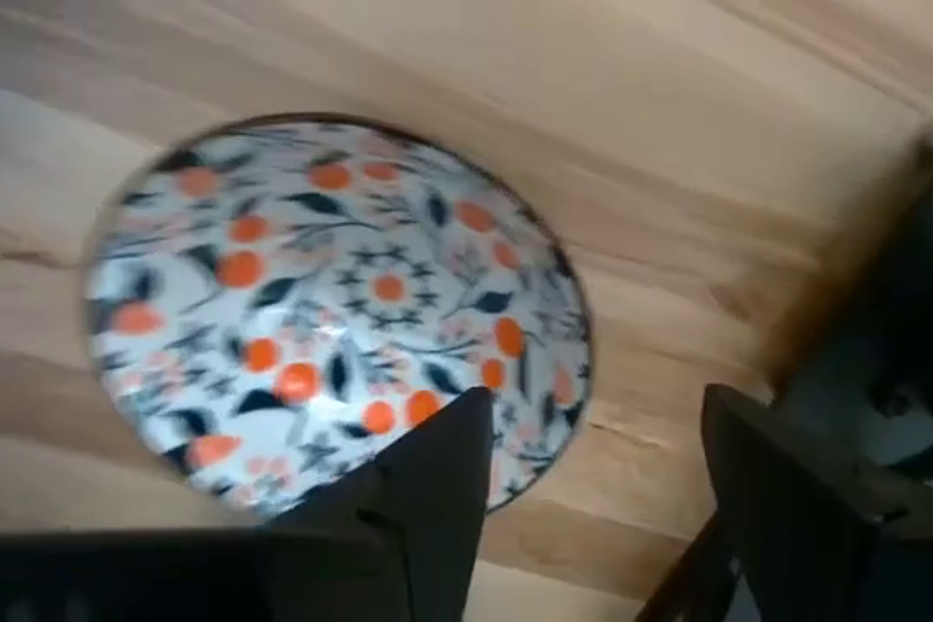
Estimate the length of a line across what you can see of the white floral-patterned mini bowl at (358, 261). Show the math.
Physical span ≈ 16.6 cm
Edge pixels: (91, 321), (587, 305)
Span in pixels = √((587 - 91)² + (321 - 305)²) = 496 px
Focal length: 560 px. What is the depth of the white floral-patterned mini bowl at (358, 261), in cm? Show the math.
Distance = focal length × physical span / span in pixels = 560 × 16.6 / 496 = 18.7 cm
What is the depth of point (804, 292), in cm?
19.6
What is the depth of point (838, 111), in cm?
16.9
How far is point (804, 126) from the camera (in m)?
0.171
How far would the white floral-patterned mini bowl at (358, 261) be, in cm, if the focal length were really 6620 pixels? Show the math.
Distance = focal length × physical span / span in pixels = 6620 × 16.6 / 496 = 221.6 cm
